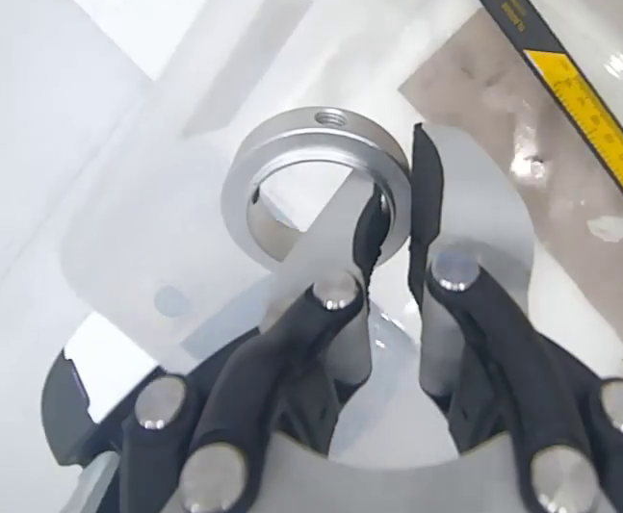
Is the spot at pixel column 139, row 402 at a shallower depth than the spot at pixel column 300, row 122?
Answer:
Yes.
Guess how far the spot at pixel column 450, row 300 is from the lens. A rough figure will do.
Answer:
About 3 in.
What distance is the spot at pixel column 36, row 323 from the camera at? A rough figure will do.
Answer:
55 in, roughly.
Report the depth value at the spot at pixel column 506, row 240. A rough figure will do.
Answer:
4 in, roughly.
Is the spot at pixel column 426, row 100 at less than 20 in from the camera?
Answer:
Yes.
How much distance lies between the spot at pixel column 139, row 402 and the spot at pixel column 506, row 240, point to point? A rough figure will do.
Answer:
My estimate is 3 in.
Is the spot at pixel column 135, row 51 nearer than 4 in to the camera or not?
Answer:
No.
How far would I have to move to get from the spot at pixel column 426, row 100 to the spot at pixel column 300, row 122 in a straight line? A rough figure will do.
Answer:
Around 4 in.
